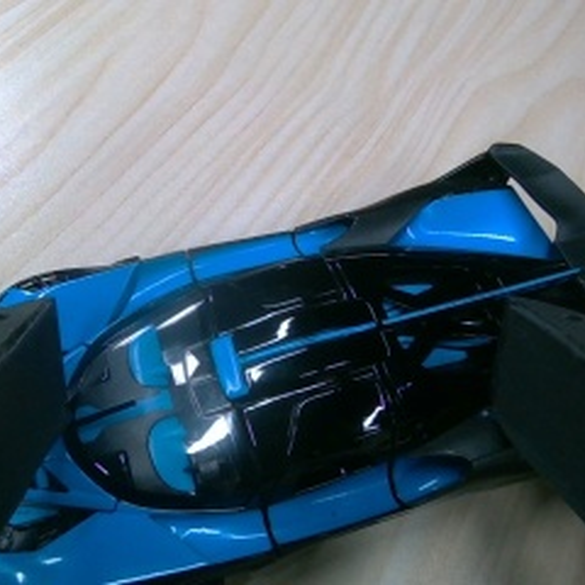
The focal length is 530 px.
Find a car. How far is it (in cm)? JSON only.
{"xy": [276, 359], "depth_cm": 9.4}
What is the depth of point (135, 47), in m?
0.180
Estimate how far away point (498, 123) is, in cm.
17.1
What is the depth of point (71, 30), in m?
0.182
